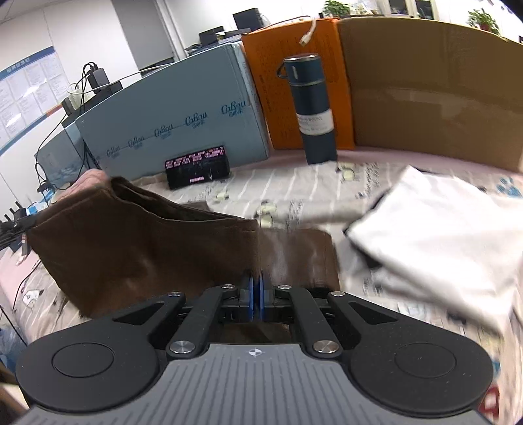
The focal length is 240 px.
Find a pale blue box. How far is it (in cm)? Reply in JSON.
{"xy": [170, 114], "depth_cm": 48.7}
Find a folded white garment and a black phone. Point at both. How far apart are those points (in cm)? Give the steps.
Folded white garment: pixel (435, 235), depth ≈ 23.7 cm
Black phone: pixel (196, 166), depth ≈ 54.8 cm
Difference in the image plane ≈ 38.1 cm
Depth difference = 54.8 − 23.7 = 31.1 cm
Total distance = √(difference in the image plane² + depth difference²) = √(38.1² + 31.1²) = 49.2 cm
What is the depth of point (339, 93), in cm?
41.0
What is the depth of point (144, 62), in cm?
285.2
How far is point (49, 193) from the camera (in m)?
0.850
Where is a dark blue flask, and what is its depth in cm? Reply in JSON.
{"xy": [311, 108], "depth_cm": 38.4}
